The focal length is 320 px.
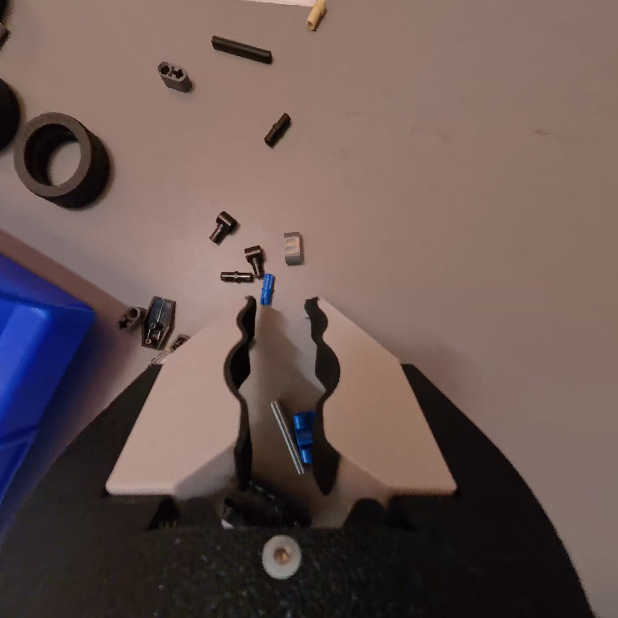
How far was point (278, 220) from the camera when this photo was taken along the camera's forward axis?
0.557 ft

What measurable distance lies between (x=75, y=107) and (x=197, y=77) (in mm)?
68

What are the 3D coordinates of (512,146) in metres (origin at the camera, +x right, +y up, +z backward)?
(0.096, 0.076, -0.171)

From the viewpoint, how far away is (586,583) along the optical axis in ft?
0.517

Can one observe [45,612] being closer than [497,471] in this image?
Yes

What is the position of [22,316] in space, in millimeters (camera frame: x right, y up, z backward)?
(-111, -3, -116)

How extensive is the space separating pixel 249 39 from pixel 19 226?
0.518 ft

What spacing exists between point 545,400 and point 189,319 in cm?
18.2

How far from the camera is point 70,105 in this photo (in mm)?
173

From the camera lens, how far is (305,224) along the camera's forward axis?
170 mm

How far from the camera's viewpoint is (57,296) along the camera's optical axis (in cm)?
13.5

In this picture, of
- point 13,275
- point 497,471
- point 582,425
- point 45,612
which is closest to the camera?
point 45,612

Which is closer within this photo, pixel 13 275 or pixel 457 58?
pixel 13 275

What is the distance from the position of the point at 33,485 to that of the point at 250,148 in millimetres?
219

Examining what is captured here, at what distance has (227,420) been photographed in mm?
74

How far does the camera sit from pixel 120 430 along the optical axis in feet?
0.227

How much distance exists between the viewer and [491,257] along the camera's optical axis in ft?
0.551

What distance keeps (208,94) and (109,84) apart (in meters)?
0.054

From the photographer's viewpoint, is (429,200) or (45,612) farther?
(429,200)

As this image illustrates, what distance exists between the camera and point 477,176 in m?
0.170

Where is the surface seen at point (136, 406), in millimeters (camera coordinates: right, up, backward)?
(-44, -25, -76)

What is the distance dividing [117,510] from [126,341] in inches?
5.16

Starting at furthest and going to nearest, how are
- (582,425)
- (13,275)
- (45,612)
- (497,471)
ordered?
(582,425) > (13,275) > (497,471) > (45,612)
